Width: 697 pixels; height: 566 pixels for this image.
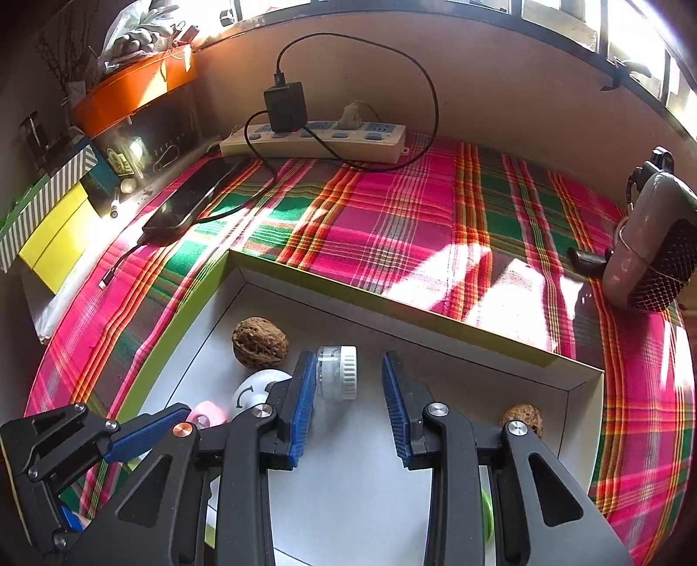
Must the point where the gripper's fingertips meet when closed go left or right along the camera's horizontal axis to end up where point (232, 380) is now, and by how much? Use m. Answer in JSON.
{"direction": "left", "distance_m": 0.069}

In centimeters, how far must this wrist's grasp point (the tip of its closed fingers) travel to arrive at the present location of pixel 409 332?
3.9

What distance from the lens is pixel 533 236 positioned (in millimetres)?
203

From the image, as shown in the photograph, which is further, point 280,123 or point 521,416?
point 280,123

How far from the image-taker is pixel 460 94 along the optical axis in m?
0.267

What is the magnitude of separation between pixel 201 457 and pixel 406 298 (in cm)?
14.5

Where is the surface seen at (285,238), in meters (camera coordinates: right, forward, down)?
(-0.050, 0.211, -0.044)

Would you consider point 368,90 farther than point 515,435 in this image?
Yes

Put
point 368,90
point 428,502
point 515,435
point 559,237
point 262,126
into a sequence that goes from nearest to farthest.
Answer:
point 515,435
point 428,502
point 559,237
point 368,90
point 262,126

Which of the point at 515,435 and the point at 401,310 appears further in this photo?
the point at 401,310

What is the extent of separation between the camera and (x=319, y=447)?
12.2 cm

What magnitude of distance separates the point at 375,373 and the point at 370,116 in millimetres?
354

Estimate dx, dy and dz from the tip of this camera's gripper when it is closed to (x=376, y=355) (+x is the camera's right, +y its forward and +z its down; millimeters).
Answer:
(16, 20, 0)

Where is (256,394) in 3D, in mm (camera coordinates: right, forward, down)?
(-44, 118, 50)

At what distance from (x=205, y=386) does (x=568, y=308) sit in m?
0.264

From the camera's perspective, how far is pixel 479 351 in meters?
0.129

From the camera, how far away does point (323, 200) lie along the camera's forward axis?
23.8 centimetres

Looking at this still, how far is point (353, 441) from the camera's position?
0.123 metres

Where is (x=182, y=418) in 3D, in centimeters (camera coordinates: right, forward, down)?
(-8.7, 11.2, 6.8)

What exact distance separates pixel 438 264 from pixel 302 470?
16.1 cm

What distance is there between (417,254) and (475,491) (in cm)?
16.9

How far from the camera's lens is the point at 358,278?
0.183 meters

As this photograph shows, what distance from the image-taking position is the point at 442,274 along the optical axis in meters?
0.181

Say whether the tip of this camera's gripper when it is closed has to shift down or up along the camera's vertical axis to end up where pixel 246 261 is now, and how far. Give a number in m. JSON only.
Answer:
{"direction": "up", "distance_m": 0.056}

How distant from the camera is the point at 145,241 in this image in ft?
0.771

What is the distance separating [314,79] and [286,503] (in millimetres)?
480

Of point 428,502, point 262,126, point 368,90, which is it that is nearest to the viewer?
point 428,502
